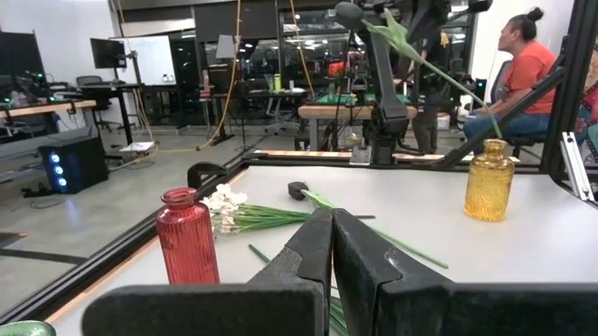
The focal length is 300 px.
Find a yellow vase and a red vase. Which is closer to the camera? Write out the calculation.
Yellow vase: pixel (491, 166), depth: about 47.2 cm
Red vase: pixel (183, 224), depth: about 28.8 cm
Depths: 28.8 < 47.2
Closer: red vase
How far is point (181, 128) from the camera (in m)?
5.531
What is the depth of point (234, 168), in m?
0.772
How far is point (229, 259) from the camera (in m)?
0.421
